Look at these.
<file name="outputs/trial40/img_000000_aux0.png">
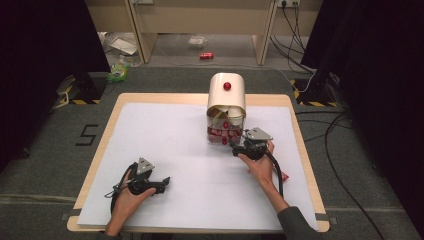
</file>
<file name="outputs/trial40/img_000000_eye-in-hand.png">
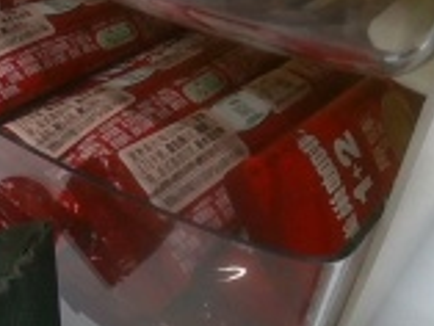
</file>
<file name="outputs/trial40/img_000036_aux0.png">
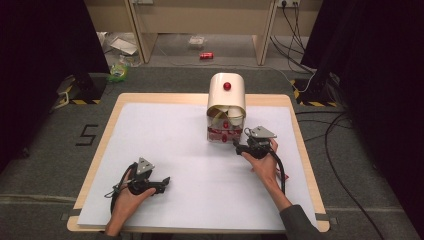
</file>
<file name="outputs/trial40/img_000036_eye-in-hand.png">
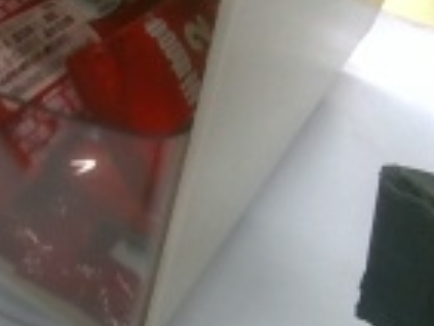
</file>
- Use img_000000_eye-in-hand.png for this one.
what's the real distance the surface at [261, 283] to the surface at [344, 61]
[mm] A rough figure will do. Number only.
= 31
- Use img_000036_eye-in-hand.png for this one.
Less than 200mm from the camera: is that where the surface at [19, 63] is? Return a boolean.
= true
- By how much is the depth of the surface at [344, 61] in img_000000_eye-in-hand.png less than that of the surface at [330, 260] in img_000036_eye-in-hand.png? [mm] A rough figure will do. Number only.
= 111
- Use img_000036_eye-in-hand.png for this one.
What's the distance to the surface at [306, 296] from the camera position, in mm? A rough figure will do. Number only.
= 180
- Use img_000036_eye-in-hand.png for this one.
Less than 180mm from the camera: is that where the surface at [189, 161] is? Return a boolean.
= true
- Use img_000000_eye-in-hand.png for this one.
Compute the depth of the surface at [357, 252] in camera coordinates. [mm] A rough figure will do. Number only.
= 90
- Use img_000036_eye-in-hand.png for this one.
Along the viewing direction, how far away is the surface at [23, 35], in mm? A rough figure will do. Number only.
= 116
